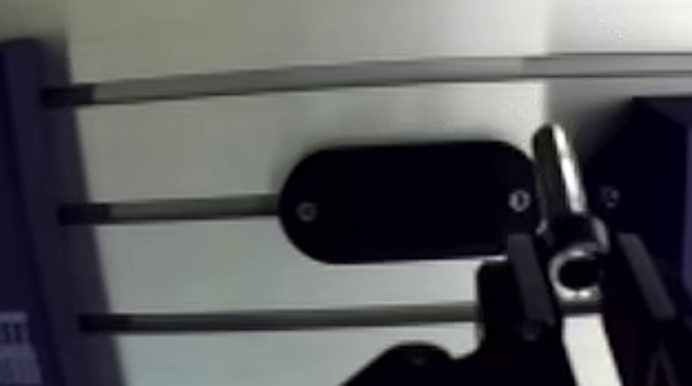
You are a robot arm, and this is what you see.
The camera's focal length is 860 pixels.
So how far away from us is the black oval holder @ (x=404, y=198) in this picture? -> 324 millimetres.
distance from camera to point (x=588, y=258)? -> 166 millimetres.
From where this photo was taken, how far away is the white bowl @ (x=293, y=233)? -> The camera can't see the white bowl from here.
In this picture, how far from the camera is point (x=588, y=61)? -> 326 millimetres.
